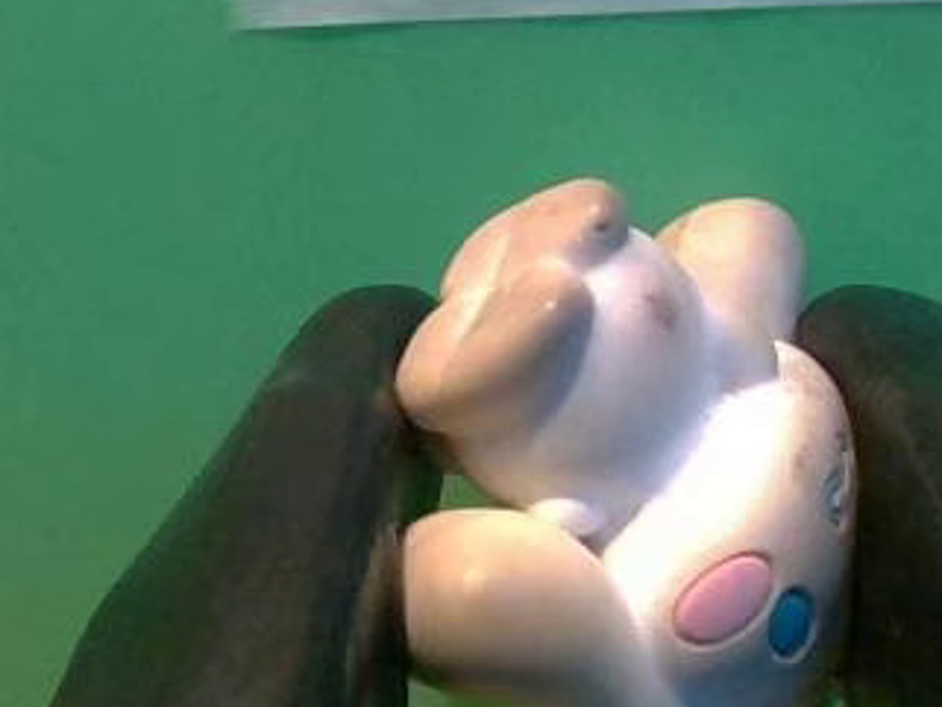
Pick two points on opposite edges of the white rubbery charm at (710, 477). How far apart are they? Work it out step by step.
True size ~ 2.5 cm
Opposite edges: (480, 486), (853, 473)
Size in the image = sqrt((853 - 480)**2 + (486 - 473)**2) = 373 px
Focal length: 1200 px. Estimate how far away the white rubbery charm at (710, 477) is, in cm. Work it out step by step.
Distance from the camera = focal length * true size / size in the image = 1200 * 2.5 / 373 = 8.0 cm
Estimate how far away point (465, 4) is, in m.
0.105
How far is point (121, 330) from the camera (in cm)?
11.6
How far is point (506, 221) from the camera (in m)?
0.089
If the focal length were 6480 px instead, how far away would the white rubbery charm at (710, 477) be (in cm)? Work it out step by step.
Distance from the camera = focal length * true size / size in the image = 6480 * 2.5 / 373 = 43.4 cm
